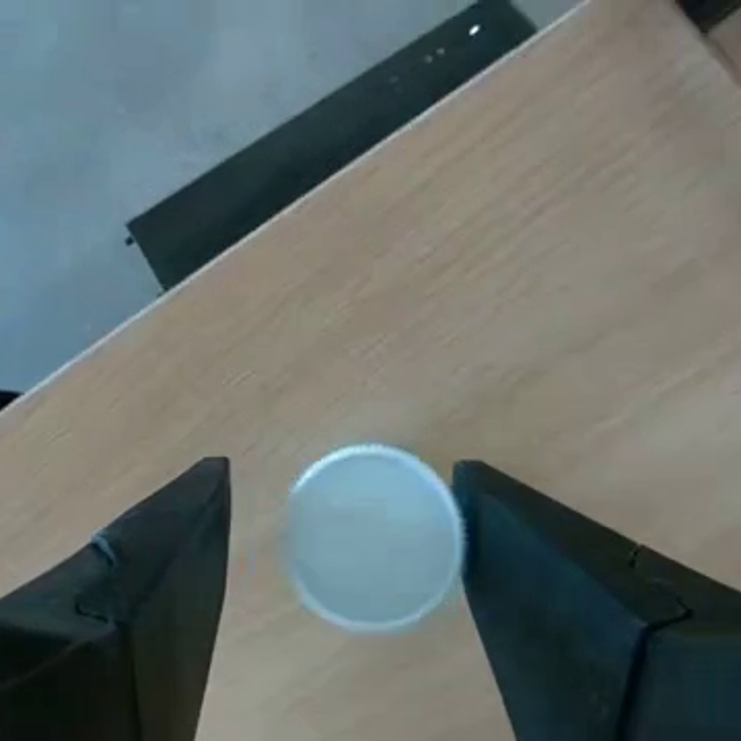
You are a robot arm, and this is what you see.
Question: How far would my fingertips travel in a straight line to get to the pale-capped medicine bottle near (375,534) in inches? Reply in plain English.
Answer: Measured at the fingertips, my distance to the pale-capped medicine bottle near (375,534) is 0.7 in.

